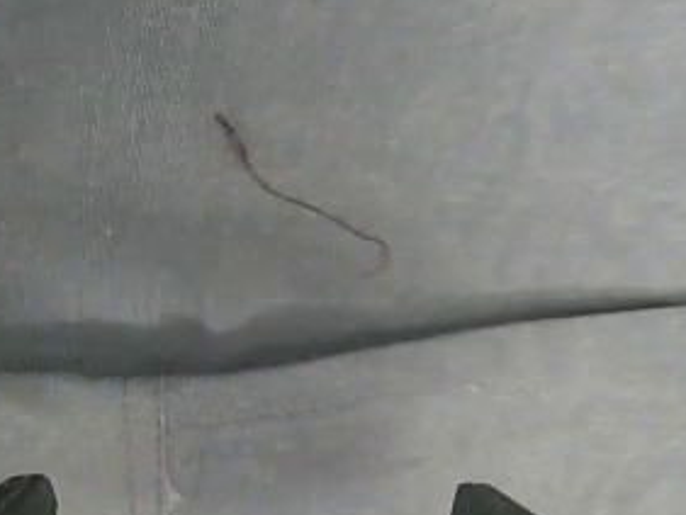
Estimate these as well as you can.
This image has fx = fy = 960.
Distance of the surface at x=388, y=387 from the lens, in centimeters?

around 17.3 cm

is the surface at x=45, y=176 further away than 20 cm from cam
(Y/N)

N

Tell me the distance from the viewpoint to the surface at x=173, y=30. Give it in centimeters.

around 14.1 cm

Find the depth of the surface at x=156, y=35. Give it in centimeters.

around 14.1 cm

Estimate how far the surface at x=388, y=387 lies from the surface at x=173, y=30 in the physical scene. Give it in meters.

around 0.072 m

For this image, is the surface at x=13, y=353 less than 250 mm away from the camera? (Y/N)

Y

